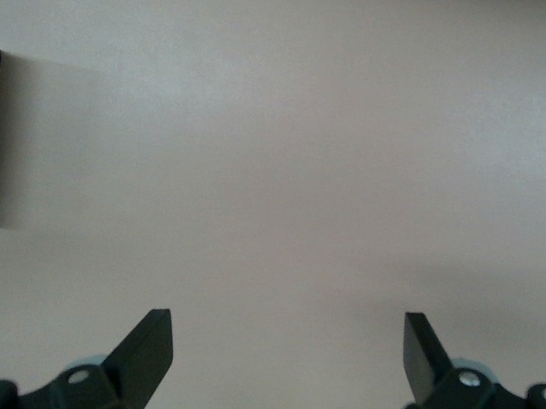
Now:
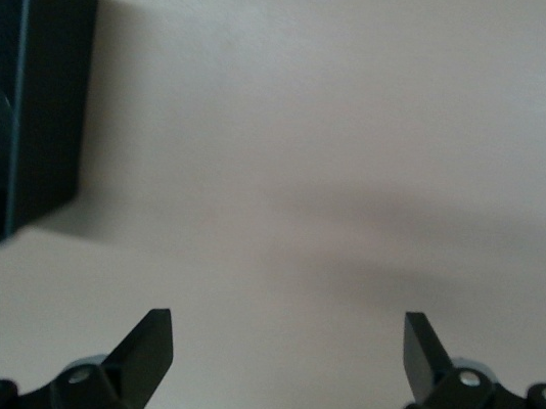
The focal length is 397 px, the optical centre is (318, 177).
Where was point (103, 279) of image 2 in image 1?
[7, 255]
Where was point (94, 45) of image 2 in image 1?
[0, 86]
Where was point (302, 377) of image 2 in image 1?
hidden
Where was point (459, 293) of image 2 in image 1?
[267, 251]
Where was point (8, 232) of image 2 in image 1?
out of view
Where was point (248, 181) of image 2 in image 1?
[111, 175]
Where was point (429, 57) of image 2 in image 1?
[227, 85]
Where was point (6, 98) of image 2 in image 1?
out of view
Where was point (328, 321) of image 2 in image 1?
[174, 277]
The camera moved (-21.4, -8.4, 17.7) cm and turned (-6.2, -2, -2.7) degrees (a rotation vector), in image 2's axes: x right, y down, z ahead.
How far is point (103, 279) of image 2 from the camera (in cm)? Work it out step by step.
Same point in image 1: (7, 255)
Lens distortion: small
Without the rotation = (7, 255) rotated by (6.2, 2, 2.7) degrees = (30, 196)
Disparity in y = 196 − 279 = -83 px
Pixels from centre = 196 − 177 = 19 px
Depth = (focal length × move down − pixels from centre × move ahead) ÷ disparity = (397 × (-8.4) − 19 × 17.7) ÷ (-83) = (-3334.8 − 336.3) ÷ (-83) = -3671.1 ÷ (-83) = 44.2 cm
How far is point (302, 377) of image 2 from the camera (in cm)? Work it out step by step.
Same point in image 1: hidden, so can't triangulate
Depth by eye ≈ 45.4 cm
